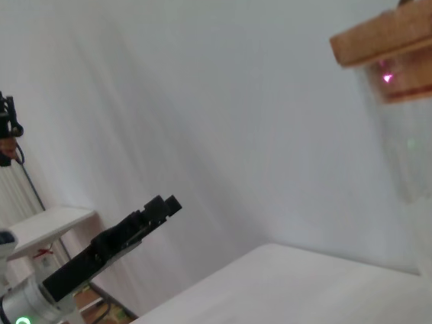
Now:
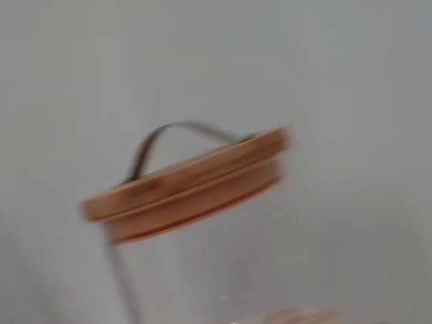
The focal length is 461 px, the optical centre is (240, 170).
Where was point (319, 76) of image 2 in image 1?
out of view
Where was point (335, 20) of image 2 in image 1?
out of view
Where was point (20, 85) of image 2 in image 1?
out of view
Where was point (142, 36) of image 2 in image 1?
out of view
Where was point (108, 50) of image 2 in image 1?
out of view
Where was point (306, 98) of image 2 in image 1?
out of view
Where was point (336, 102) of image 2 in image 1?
out of view
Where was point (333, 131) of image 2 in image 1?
out of view
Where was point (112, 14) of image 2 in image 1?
out of view
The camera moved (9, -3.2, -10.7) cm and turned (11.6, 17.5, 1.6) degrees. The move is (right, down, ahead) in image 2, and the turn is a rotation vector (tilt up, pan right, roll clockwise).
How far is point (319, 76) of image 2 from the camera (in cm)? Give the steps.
Match in image 1: out of view, so can't triangulate
Depth ≈ 35.0 cm
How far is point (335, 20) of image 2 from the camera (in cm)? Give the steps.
Match in image 1: out of view, so can't triangulate
Depth ≈ 33.1 cm
